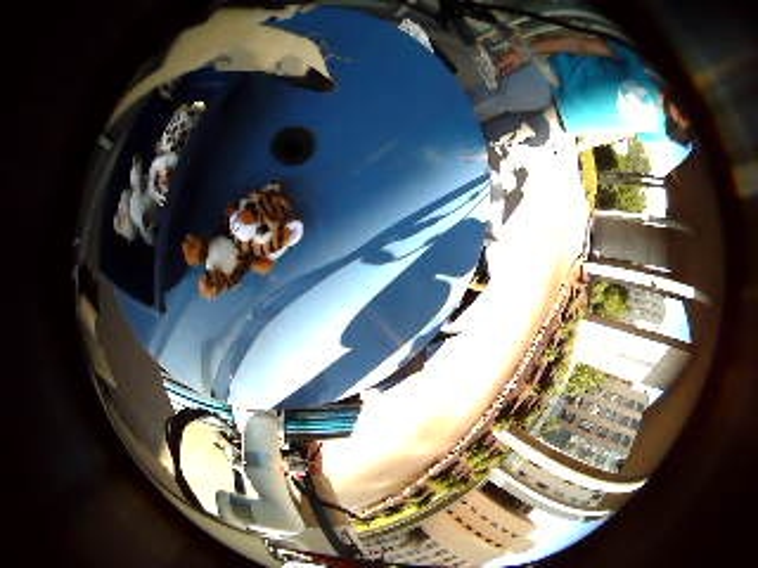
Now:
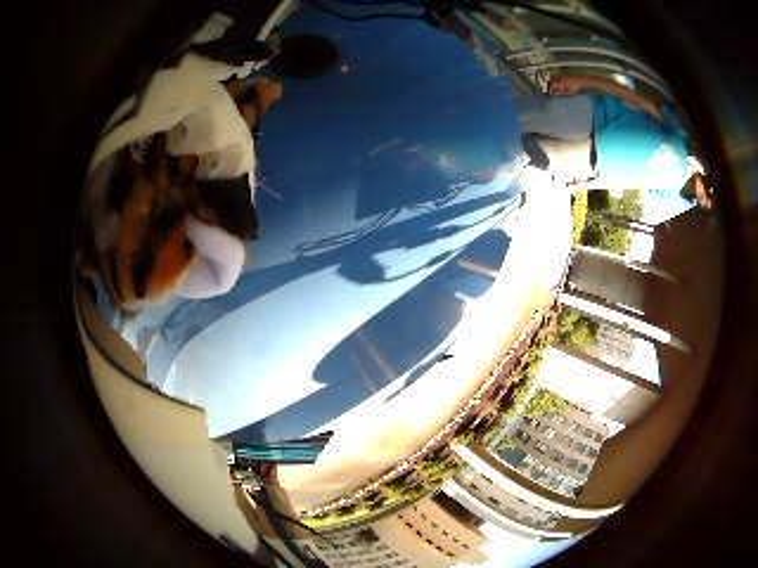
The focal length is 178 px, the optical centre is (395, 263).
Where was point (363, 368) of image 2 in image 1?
[376, 334]
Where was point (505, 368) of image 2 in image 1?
[539, 347]
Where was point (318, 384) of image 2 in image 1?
[346, 347]
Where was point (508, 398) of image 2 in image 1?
[546, 378]
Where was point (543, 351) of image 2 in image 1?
[577, 326]
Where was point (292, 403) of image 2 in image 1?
[330, 364]
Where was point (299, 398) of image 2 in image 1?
[334, 360]
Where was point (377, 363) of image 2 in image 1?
[385, 330]
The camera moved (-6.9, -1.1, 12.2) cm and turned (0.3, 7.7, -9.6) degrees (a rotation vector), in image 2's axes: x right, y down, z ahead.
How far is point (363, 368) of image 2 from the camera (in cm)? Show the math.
Match in image 1: (376, 334)
Lens distortion: too large to triangulate
Estimated depth ≈ 23.5 cm
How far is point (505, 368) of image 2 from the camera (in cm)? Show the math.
Match in image 1: (539, 347)
Lens distortion: too large to triangulate
Estimated depth ≈ 336.8 cm
